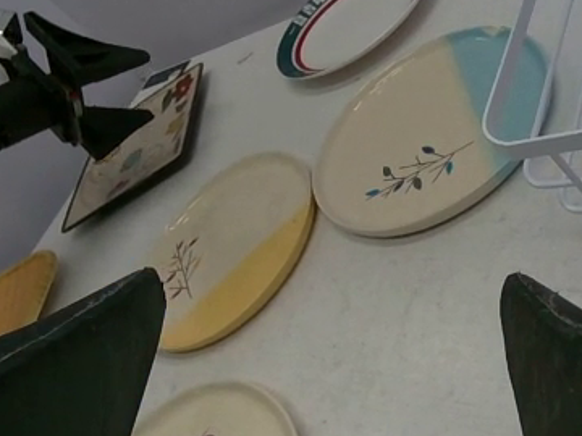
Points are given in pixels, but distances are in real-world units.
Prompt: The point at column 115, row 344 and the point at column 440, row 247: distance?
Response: 32 cm

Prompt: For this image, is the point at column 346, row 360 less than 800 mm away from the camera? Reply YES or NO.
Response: YES

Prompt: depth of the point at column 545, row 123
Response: 42 cm

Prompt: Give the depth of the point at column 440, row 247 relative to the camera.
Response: 41 cm

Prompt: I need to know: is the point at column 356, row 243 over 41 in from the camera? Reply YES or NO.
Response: NO

